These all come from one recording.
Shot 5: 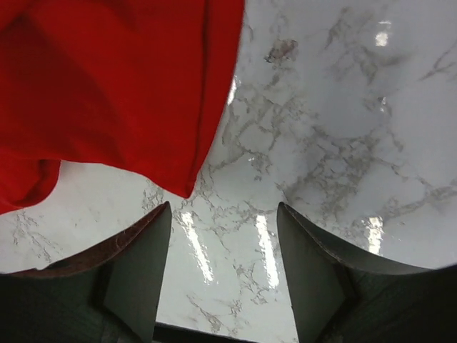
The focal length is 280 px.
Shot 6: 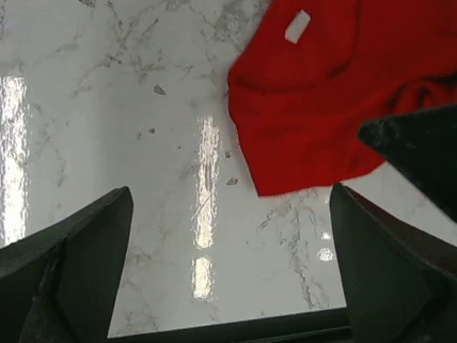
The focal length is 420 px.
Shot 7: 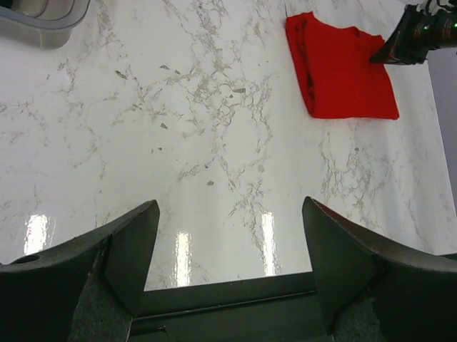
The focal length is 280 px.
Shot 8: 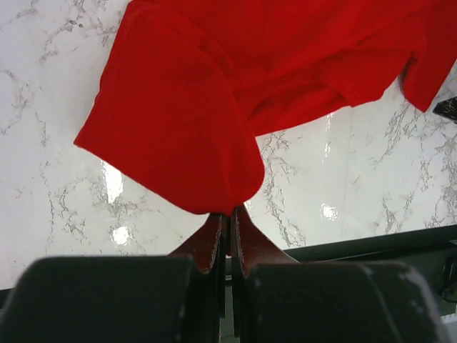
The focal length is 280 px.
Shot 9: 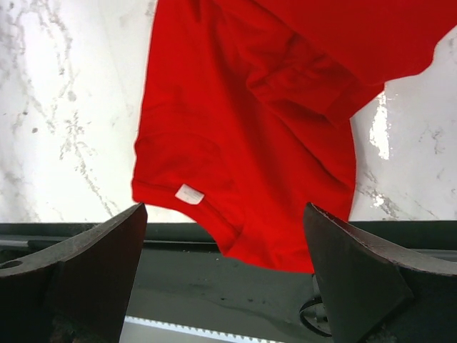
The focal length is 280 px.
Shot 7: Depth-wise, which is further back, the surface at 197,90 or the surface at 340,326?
The surface at 197,90
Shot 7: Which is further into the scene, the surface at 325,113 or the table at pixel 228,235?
The surface at 325,113
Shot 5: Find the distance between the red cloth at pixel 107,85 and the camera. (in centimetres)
13.8 centimeters
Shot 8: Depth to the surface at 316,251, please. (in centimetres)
34.7 centimeters
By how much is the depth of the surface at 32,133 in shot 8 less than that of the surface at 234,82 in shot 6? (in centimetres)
11.0 centimeters
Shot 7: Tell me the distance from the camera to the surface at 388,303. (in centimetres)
6.8 centimeters
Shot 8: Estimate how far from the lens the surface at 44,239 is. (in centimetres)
26.5 centimeters
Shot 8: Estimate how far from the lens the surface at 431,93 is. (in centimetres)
31.8 centimeters
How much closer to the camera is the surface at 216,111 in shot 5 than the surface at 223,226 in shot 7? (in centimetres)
27.1 centimeters
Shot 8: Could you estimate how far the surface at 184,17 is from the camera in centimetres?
23.1 centimeters
